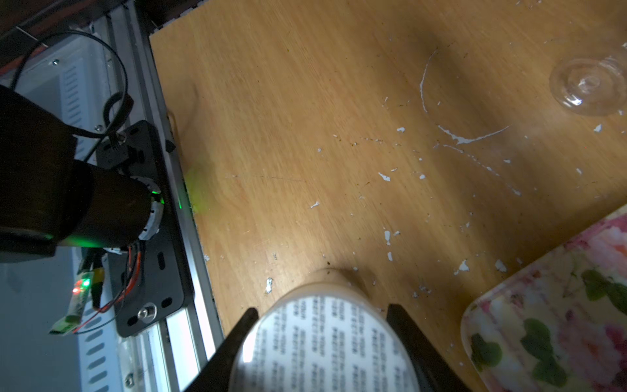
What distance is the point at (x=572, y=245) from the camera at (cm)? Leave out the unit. 15.4
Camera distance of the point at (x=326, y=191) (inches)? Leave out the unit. 7.9
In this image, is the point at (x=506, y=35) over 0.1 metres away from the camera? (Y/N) Y
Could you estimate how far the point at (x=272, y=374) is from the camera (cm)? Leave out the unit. 6.0
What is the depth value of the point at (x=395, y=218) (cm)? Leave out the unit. 18.4
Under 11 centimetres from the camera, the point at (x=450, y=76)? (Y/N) N
